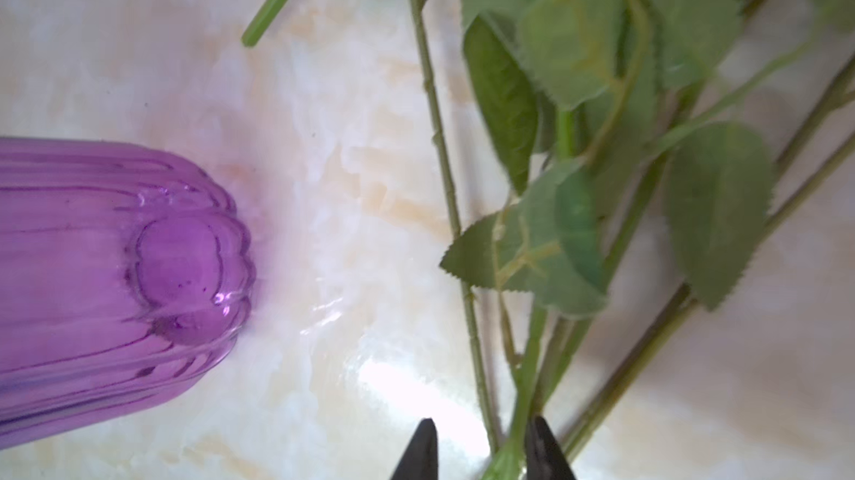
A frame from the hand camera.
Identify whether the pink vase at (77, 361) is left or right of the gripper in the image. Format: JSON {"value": "left"}
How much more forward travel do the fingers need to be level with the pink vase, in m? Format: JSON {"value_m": 0.030}
